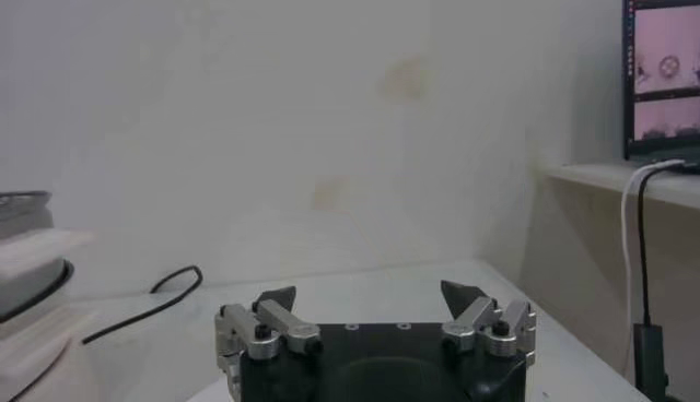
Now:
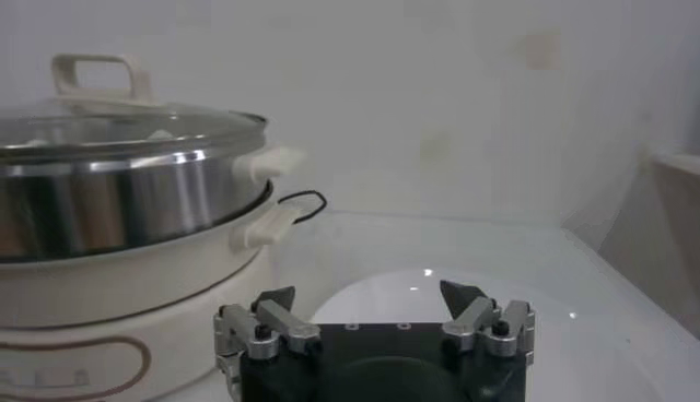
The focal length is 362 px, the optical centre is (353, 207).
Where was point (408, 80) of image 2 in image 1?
[279, 126]
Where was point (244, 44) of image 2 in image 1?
[83, 108]
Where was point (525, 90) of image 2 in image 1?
[405, 121]
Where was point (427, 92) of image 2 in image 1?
[302, 136]
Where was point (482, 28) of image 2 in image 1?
[347, 64]
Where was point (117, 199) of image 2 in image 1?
out of view
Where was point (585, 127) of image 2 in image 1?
[474, 151]
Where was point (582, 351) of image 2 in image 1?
out of view
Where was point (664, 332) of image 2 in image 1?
[584, 372]
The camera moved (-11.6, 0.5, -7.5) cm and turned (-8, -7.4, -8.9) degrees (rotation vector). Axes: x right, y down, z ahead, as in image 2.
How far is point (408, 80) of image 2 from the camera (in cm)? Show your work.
Match in image 1: (279, 126)
Lens distortion: small
With the camera's turn undone = (279, 126) rotated by (8, 7.4, 8.9) degrees = (342, 65)
Parallax in x = 342 - 408 = -66 px
Pixels from centre = 342 - 353 = -11 px
Depth = (focal length * move right - pixels from centre * move ahead) / parallax = (362 * (-11.6) - (-11) * (-7.5)) / (-66) = (-4199.2 - 82.5) / (-66) = -4281.7 / (-66) = 64.9 cm
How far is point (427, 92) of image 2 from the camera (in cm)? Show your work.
Match in image 1: (302, 136)
Lens distortion: small
With the camera's turn undone = (302, 136) rotated by (8, 7.4, 8.9) degrees = (364, 79)
Parallax in x = 364 - 427 = -63 px
Pixels from centre = 364 - 353 = 11 px
Depth = (focal length * move right - pixels from centre * move ahead) / parallax = (362 * (-11.6) - 11 * (-7.5)) / (-63) = (-4199.2 - (-82.5)) / (-63) = -4116.7 / (-63) = 65.3 cm
